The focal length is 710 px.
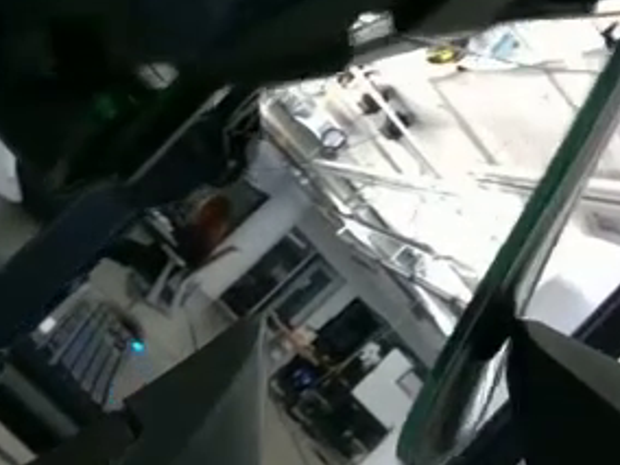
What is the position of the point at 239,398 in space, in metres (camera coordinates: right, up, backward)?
(-0.008, -0.020, -0.084)

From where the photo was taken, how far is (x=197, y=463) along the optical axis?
0.226 ft

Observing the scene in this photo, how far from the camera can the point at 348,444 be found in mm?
4305

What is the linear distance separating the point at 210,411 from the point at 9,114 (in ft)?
0.606

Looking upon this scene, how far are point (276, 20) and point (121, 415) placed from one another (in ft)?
0.179

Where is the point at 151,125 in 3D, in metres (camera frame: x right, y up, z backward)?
(-0.055, 0.037, -0.246)

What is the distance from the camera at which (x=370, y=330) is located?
14.274 ft

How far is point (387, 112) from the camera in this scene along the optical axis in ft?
14.414

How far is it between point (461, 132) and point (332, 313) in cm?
138.8

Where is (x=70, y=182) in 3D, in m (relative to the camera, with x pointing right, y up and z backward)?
(-0.081, 0.017, -0.242)

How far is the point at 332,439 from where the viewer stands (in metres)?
4.304

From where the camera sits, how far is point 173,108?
0.246 meters

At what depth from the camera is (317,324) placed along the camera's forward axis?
4338 mm

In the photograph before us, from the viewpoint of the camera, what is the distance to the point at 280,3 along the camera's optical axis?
0.309 ft

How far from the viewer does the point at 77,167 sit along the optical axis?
240 mm
